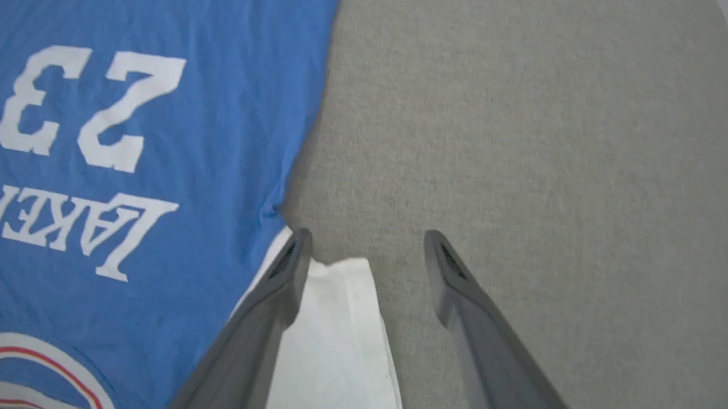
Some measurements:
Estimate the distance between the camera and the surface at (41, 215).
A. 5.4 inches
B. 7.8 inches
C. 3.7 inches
B
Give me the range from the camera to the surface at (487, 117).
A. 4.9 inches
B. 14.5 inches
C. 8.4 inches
C
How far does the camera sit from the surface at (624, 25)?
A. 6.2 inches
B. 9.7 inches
B
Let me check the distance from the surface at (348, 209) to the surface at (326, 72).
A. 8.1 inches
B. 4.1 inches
B
